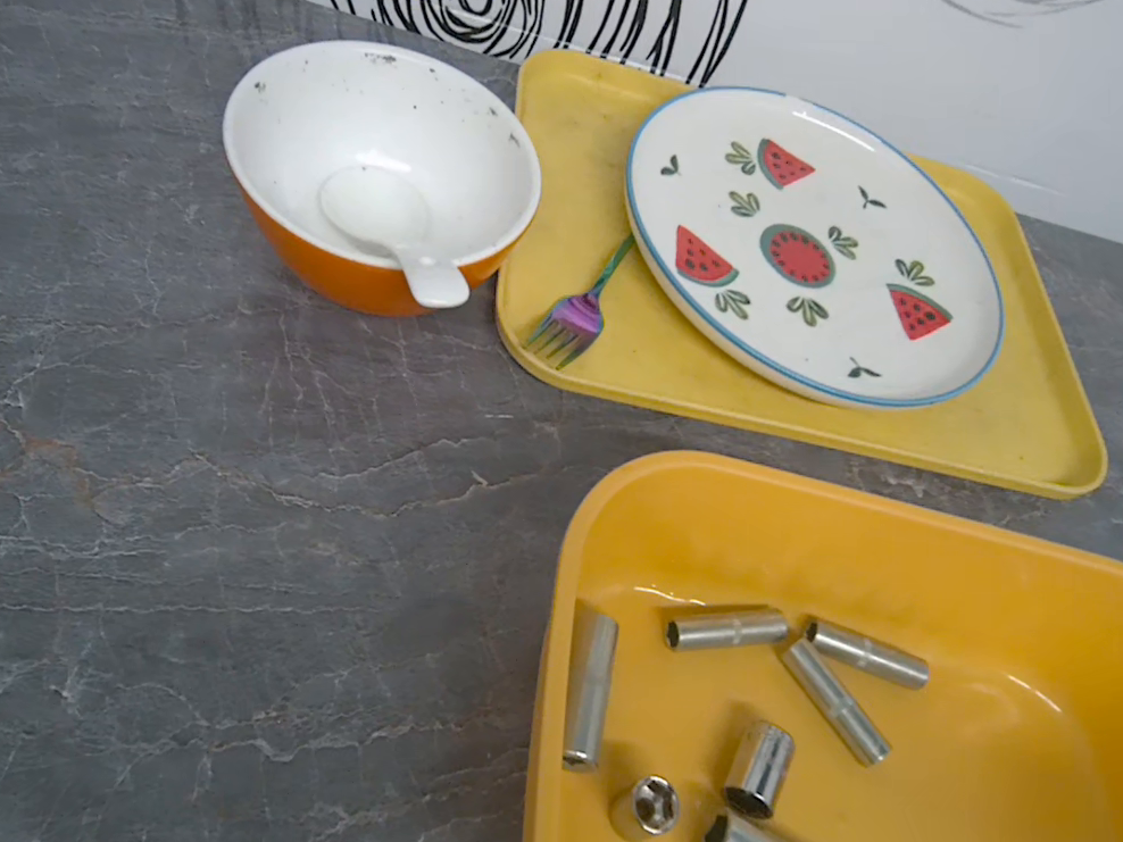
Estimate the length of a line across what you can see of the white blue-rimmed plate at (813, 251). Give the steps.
Actual size ~ 20.4 cm
Opposite edges: (651, 117), (972, 385)
Size in pixels = sqrt((972 - 651)**2 + (385 - 117)**2) = 418 px
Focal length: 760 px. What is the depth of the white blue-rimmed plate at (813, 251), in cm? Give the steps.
Distance from the camera = focal length * actual size / size in pixels = 760 * 20.4 / 418 = 37.1 cm
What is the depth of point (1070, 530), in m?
0.36
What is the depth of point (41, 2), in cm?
36.0
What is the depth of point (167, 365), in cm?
28.5
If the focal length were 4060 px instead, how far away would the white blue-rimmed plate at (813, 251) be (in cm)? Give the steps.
Distance from the camera = focal length * actual size / size in pixels = 4060 * 20.4 / 418 = 198.1 cm
